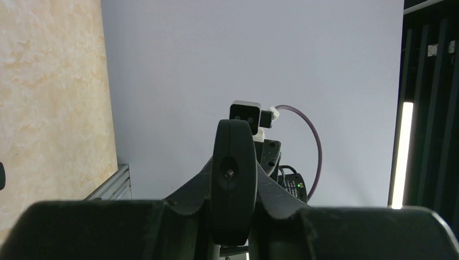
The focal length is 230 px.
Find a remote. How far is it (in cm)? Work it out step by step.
Location: (234, 179)
Endpoints: (233, 119), (233, 245)
Size in the image = 245 − 119 = 126 px
Physical size ≈ 4.1 cm
Distance from the camera = focal length × physical size / size in the image = 230 × 4.1 / 126 = 7.5 cm
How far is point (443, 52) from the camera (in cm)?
179.1
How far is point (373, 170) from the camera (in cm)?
86.2
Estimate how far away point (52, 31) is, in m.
0.421
